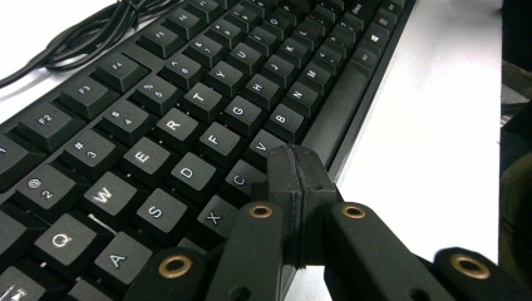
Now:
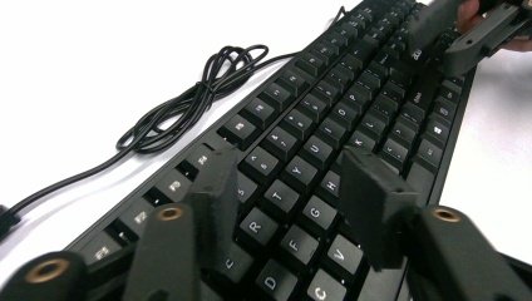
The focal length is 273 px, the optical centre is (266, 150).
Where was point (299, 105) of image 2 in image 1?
[228, 16]
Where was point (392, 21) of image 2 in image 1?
out of view
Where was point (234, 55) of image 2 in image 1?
out of view
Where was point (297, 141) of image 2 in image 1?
[224, 48]
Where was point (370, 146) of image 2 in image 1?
[302, 51]
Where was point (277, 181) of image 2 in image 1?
[199, 84]
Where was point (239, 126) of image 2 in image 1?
[159, 34]
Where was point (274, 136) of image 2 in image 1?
[197, 43]
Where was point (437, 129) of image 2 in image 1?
[374, 37]
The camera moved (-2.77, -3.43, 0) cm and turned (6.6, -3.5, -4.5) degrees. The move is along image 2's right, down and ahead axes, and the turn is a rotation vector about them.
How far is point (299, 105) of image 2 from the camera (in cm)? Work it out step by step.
Same point in image 1: (228, 16)
Lens distortion: small
Corrected for the turn = (228, 16) rotated by (-6.6, 3.5, 4.5) degrees = (255, 52)
Parallax in y = 52 - 105 = -53 px
Pixels from centre = 52 - 150 = -98 px
Depth = (focal length × move down - pixels from centre × move ahead) / parallax = (273 × (-3.43) - (-98) × 0) / (-53) = (-936.39 - 0) / (-53) = -936.39 / (-53) = 17.7 cm
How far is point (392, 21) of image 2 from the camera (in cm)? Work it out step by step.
Same point in image 1: out of view, so can't triangulate
Depth ≈ 26.2 cm
